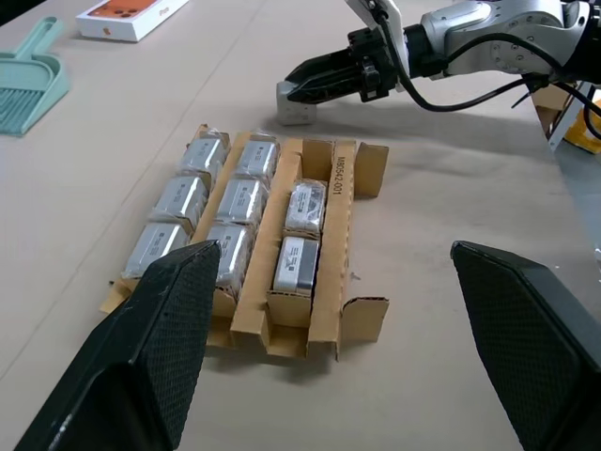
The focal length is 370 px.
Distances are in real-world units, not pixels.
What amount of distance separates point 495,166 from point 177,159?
30.0 centimetres

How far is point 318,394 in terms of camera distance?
0.212m

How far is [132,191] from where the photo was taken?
0.327m

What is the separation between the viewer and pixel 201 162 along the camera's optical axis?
0.285 meters

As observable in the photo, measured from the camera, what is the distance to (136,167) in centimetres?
34.8

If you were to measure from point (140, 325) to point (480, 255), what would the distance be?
7.5 centimetres

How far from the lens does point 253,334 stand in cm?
21.2

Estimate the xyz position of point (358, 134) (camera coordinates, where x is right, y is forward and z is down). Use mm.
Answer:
(59, 376, -94)

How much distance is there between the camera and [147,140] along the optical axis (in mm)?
378

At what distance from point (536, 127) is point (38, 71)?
0.570 meters

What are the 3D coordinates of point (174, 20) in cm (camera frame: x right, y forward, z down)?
(-20.2, 58.9, -33.3)

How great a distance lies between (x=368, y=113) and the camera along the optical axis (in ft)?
1.320

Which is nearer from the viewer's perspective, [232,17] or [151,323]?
[151,323]

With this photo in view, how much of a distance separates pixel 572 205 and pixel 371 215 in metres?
0.173

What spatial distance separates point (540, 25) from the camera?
294 mm

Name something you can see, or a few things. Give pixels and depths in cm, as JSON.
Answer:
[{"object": "tray", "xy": [340, 188], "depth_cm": 27.6}]

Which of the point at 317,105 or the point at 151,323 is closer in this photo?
the point at 151,323

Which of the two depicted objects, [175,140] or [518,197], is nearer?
[518,197]
